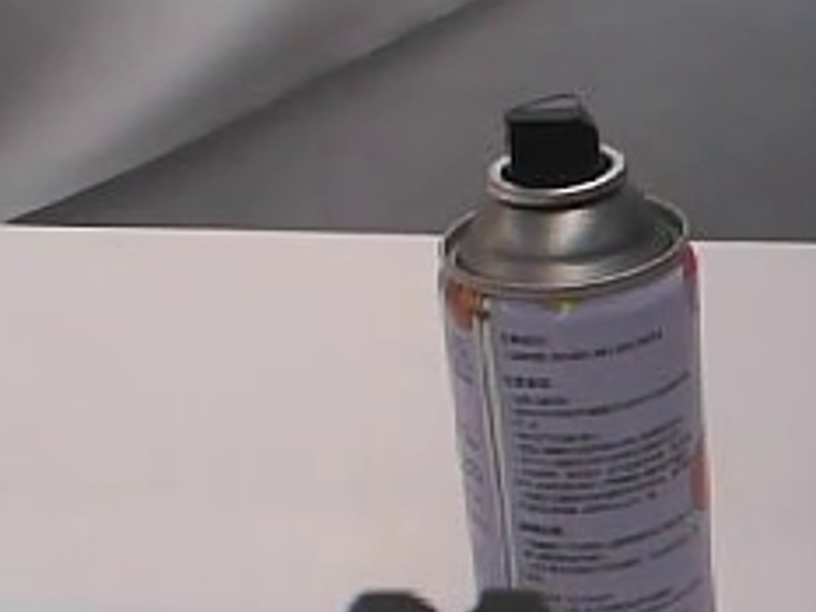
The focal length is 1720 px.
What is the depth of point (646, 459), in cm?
39.8
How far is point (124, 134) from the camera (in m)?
1.09
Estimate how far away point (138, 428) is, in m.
0.62
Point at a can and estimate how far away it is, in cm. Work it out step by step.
Location: (572, 274)
Edge pixels: (461, 431), (702, 418)
Size in pixels = √((702 − 461)² + (431 − 418)²) = 241 px
Physical size ≈ 5.7 cm
Depth = focal length × physical size ÷ size in pixels = 1720 × 5.7 ÷ 241 = 40.7 cm
